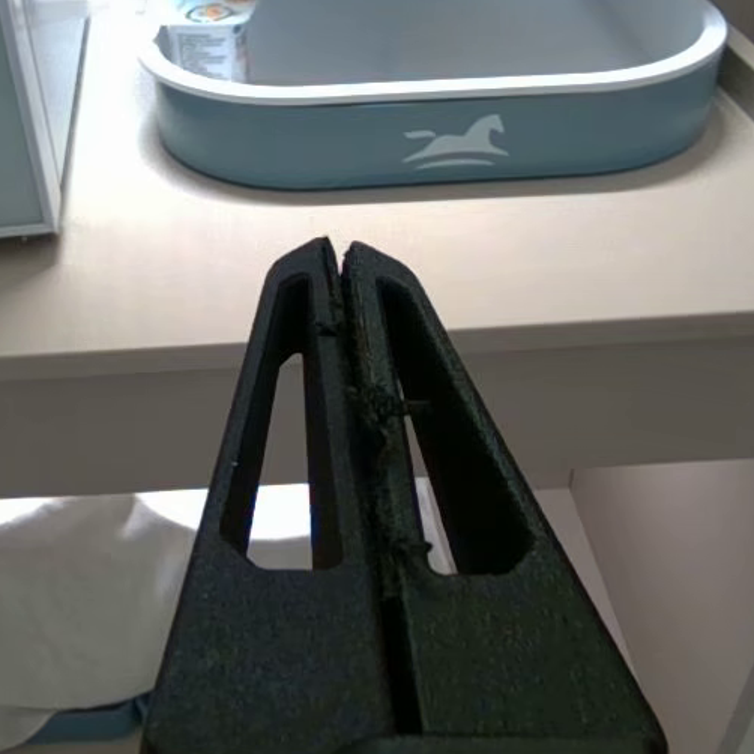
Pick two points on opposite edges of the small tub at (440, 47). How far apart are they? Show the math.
Real span ≈ 32.4 cm
Edges: (143, 63), (725, 32)
Apparent span = √((725 - 143)² + (63 - 32)²) = 583 px
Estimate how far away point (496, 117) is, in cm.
51.2
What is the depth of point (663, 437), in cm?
48.9
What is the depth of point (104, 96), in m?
0.638
